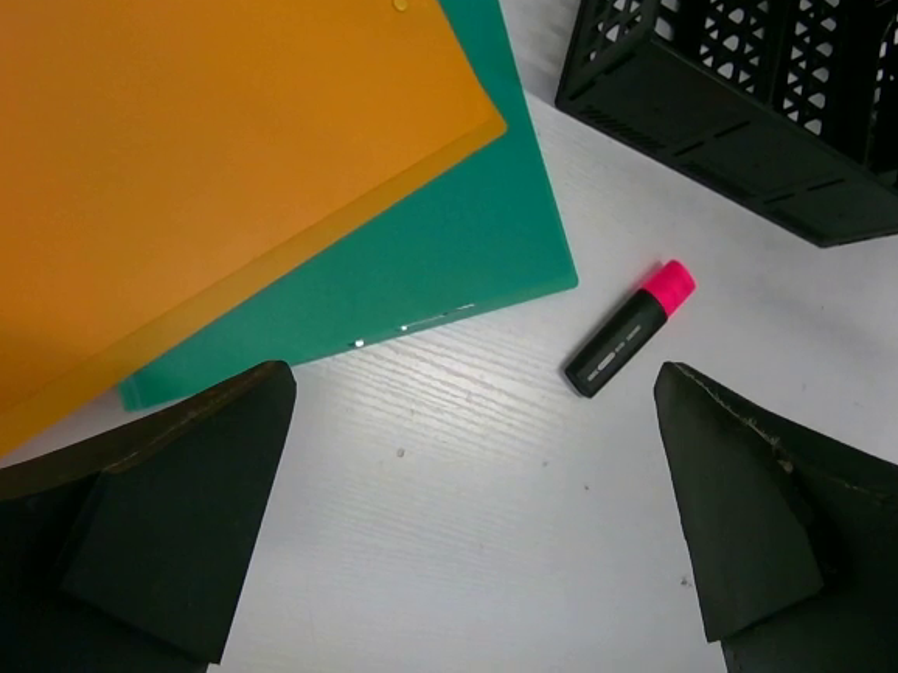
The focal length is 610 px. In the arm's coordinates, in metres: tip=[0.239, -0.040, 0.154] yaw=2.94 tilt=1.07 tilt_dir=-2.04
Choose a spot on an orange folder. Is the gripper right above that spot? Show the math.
Orange folder: at (196, 129)
Spot straight below the gripper: (342, 379)
Error right in the picture ~ -0.069 m
Error up in the picture ~ 0.110 m
Picture right, in the arm's axes = (cos(yaw), sin(yaw)) = (cos(2.94), sin(2.94)) = (-0.980, 0.200)
Picture up, in the arm's axes = (-sin(yaw), cos(yaw)) = (-0.200, -0.980)
Move = error right * picture right + error up * picture up = -0.069 * (-0.980, 0.200) + 0.110 * (-0.200, -0.980) = (0.046, -0.122) m
Target = tip + move = (0.239, -0.040) + (0.046, -0.122) = (0.285, -0.162) m
Distance to move = sqrt(0.046**2 + (-0.122)**2) = 0.130 m
Lined up (within 0.02 m)? 0.130 >= 0.02, so no
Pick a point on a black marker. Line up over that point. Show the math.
Black marker: at (628, 328)
Spot straight below the gripper: (342, 379)
Error right in the picture ~ 0.164 m
Error up in the picture ~ 0.028 m
Picture right, in the arm's axes = (cos(yaw), sin(yaw)) = (cos(2.94), sin(2.94)) = (-0.980, 0.200)
Picture up, in the arm's axes = (-sin(yaw), cos(yaw)) = (-0.200, -0.980)
Move = error right * picture right + error up * picture up = 0.164 * (-0.980, 0.200) + 0.028 * (-0.200, -0.980) = (-0.166, 0.005) m
Target = tip + move = (0.239, -0.040) + (-0.166, 0.005) = (0.073, -0.035) m
Distance to move = sqrt((-0.166)**2 + 0.005**2) = 0.166 m
Lined up to begin with (within 0.02 m)? 0.166 >= 0.02, so no
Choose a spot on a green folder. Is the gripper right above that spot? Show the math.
Green folder: at (491, 223)
Spot straight below the gripper: (342, 379)
Error right in the picture ~ 0.078 m
Error up in the picture ~ 0.085 m
Picture right, in the arm's axes = (cos(yaw), sin(yaw)) = (cos(2.94), sin(2.94)) = (-0.980, 0.200)
Picture up, in the arm's axes = (-sin(yaw), cos(yaw)) = (-0.200, -0.980)
Move = error right * picture right + error up * picture up = 0.078 * (-0.980, 0.200) + 0.085 * (-0.200, -0.980) = (-0.093, -0.068) m
Target = tip + move = (0.239, -0.040) + (-0.093, -0.068) = (0.146, -0.108) m
Distance to move = sqrt((-0.093)**2 + (-0.068)**2) = 0.115 m
Lined up (within 0.02 m)? 0.115 >= 0.02, so no
